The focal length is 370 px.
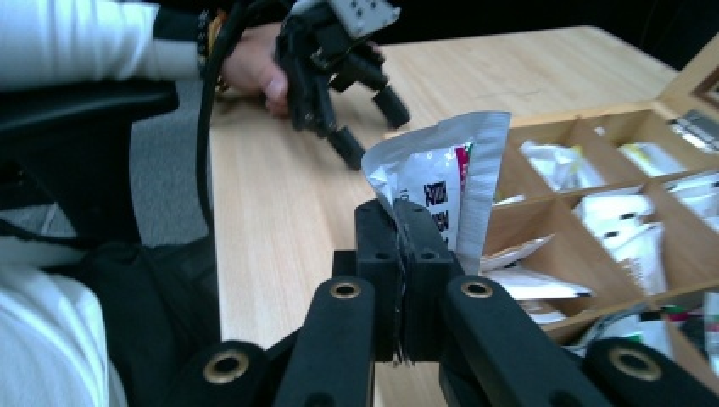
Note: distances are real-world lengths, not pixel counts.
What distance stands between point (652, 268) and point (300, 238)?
0.23 m

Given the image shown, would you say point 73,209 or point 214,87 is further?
point 73,209

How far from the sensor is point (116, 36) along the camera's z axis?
12.70 inches

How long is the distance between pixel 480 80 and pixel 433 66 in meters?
0.06

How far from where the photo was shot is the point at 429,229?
0.286 ft

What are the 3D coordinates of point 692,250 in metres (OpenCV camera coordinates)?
(0.191, 0.027, 0.209)

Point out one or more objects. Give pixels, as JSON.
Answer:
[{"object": "silver sachet", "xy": [440, 182]}]

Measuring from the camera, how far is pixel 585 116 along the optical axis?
275 millimetres

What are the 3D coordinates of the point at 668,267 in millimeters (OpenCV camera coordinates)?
(187, 38, 220)

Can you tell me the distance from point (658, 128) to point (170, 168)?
132.4 centimetres

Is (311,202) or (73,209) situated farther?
(73,209)

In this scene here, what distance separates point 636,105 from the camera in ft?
0.94

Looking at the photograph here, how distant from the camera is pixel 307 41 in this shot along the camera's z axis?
11.70 inches

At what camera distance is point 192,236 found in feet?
3.57

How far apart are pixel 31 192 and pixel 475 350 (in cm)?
145.1

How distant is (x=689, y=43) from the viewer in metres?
1.26

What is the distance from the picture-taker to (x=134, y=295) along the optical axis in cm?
28.6

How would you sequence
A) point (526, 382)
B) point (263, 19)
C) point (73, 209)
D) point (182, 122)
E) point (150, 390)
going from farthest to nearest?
point (182, 122)
point (73, 209)
point (263, 19)
point (150, 390)
point (526, 382)
